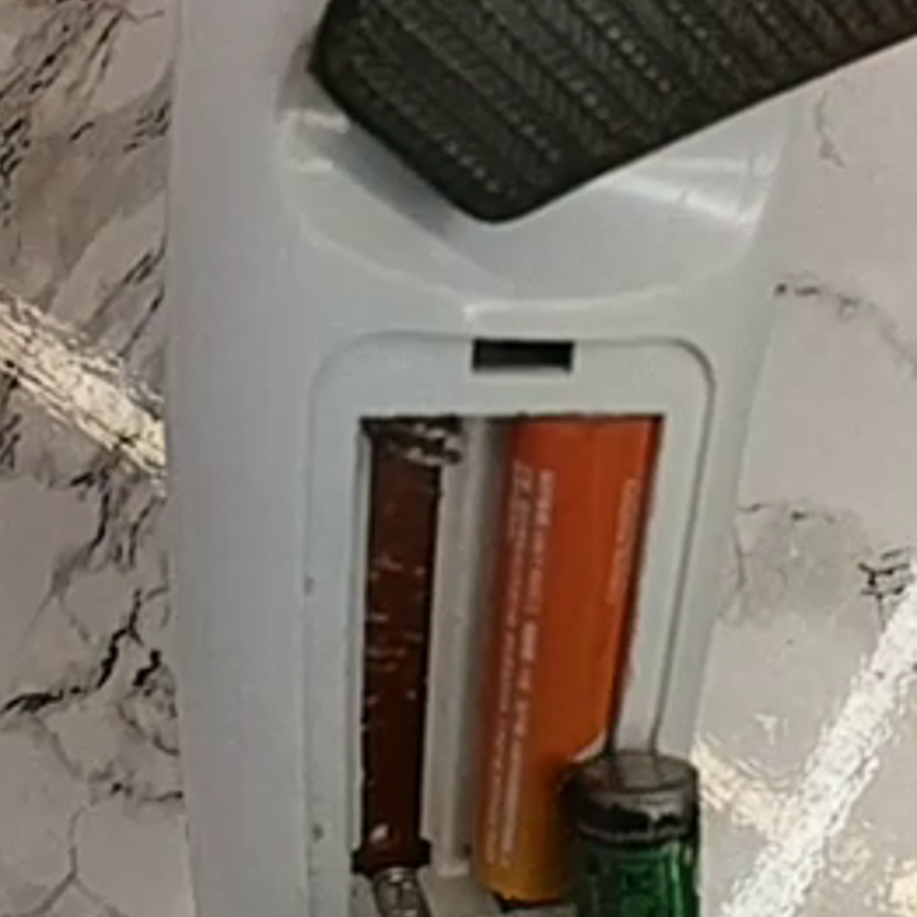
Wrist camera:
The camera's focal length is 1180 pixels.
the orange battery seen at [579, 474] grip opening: 10 millimeters
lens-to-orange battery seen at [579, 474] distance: 80 millimeters
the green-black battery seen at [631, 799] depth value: 85 millimeters
